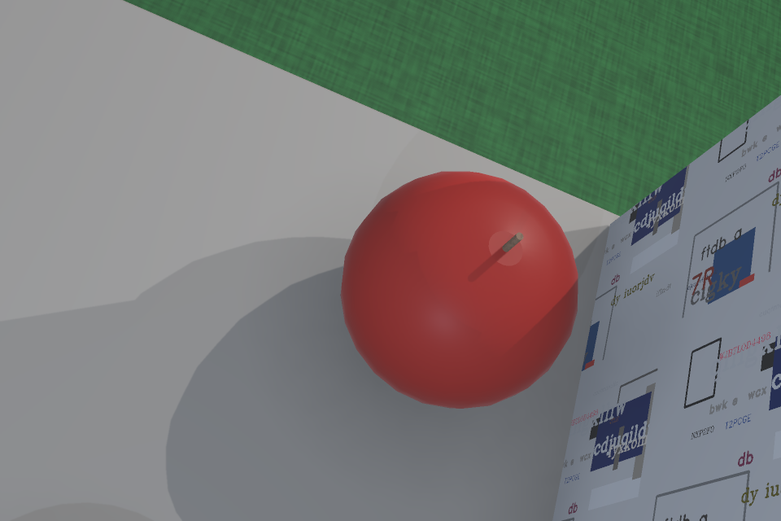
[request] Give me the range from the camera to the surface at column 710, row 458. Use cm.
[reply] I'd estimate 28.4 cm.
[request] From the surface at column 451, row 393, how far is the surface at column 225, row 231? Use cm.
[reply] approx 10.9 cm
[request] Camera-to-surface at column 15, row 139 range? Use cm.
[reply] Roughly 35.1 cm.
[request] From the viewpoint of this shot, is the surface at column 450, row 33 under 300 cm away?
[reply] Yes
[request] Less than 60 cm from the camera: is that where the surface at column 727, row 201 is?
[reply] Yes
